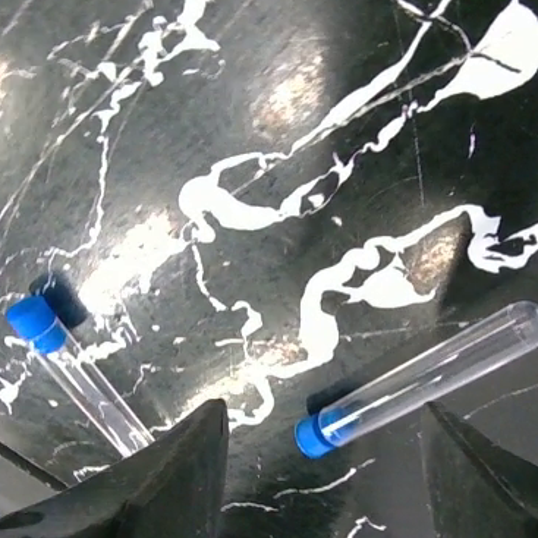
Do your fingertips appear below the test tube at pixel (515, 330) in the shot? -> yes
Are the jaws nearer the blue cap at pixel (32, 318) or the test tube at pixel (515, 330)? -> the test tube
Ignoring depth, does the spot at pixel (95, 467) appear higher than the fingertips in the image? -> no
